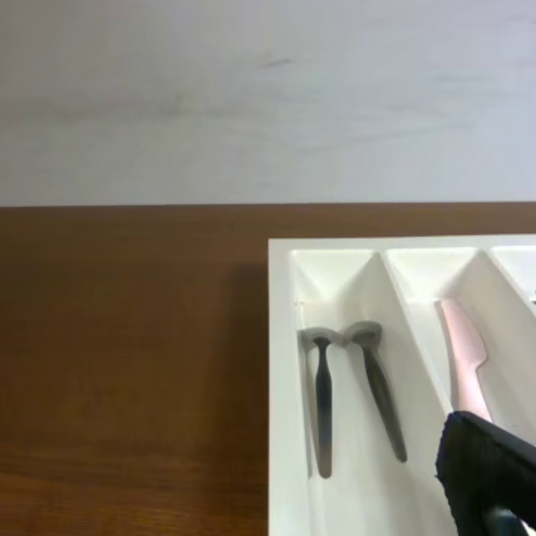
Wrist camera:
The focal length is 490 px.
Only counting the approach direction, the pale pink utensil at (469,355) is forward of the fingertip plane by 21 cm.
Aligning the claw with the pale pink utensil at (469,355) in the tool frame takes 18 cm to the right and 13 cm down.
